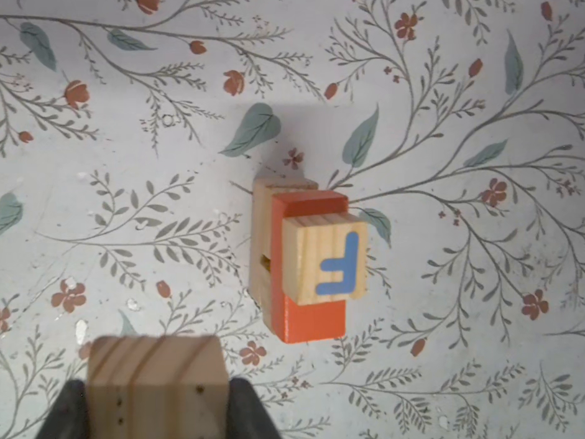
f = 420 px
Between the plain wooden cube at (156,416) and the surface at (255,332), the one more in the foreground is the plain wooden cube at (156,416).
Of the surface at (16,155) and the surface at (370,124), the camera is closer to the surface at (16,155).
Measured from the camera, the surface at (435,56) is 0.250 m away.
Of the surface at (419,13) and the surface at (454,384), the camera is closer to the surface at (419,13).
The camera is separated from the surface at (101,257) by 0.196 m.
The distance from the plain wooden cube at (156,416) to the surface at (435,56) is 0.227 m.
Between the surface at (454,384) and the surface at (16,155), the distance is 0.285 m.
